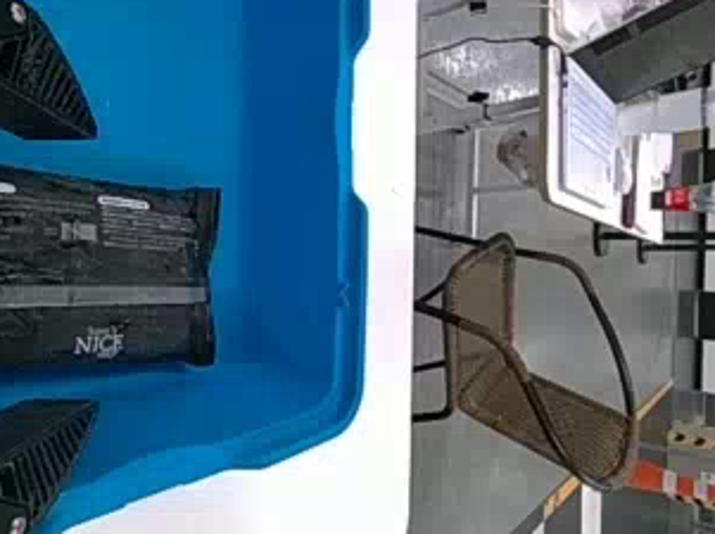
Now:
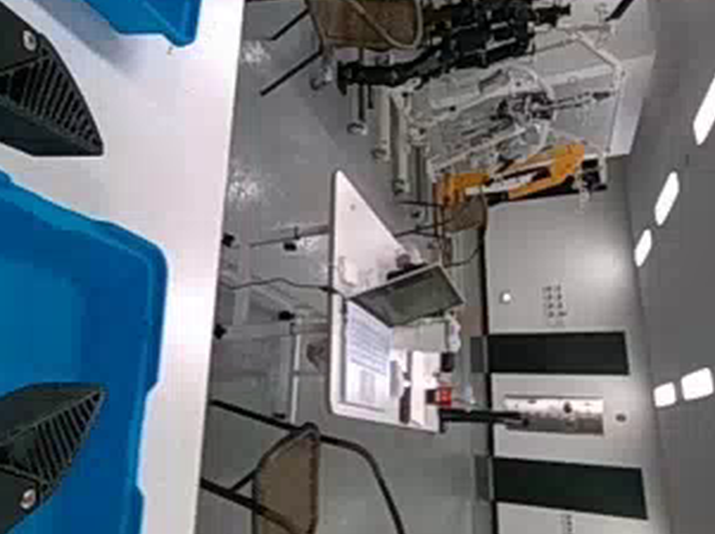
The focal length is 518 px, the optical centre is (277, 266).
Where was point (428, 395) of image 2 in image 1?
[654, 198]
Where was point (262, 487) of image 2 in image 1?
[453, 297]
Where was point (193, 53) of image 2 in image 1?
out of view
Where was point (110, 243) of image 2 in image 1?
out of view
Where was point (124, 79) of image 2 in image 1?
out of view
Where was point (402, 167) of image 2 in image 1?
out of view
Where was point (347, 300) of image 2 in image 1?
[567, 56]
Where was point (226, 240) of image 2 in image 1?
hidden
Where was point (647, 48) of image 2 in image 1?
out of view
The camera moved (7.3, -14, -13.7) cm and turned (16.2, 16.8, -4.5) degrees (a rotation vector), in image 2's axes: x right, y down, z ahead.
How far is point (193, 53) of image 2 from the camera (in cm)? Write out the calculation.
Same point in image 1: out of view, so can't triangulate
Depth ~ 64.9 cm
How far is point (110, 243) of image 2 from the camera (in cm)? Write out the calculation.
Same point in image 1: out of view, so can't triangulate
Depth ~ 40.4 cm
